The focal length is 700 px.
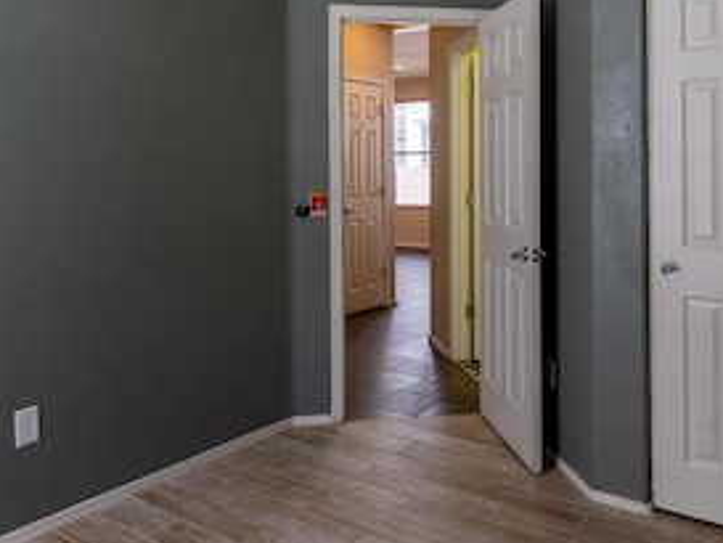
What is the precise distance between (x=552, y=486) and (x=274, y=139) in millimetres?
1943

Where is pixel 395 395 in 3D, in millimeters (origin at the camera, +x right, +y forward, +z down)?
(197, 3993, 680)

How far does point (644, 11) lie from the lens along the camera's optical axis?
2.39 meters

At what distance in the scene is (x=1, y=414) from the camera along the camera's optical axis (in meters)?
2.40

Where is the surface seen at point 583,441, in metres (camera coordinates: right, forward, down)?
(0.87, 2.78, 0.65)

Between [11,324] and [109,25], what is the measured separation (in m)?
1.14

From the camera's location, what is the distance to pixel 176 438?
298cm

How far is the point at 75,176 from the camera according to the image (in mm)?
2526

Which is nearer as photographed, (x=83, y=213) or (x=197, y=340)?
(x=83, y=213)

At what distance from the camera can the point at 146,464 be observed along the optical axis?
2.88 meters

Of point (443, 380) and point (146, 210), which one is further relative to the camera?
point (443, 380)

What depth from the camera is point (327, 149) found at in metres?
3.39

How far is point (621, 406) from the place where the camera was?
8.55ft

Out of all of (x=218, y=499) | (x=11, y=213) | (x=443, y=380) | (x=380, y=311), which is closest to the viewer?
(x=11, y=213)

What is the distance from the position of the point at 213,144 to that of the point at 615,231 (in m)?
1.70

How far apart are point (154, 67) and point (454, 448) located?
210cm

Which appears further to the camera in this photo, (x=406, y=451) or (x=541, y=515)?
(x=406, y=451)

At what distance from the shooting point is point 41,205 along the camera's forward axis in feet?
7.99

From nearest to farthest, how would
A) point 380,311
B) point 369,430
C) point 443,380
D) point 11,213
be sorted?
point 11,213
point 369,430
point 443,380
point 380,311

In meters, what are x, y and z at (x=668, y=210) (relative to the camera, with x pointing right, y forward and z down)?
(1.10, 2.45, -0.22)

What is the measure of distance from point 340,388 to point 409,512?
3.25 feet

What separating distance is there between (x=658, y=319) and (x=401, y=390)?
6.07 feet

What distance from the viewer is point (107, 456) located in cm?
273
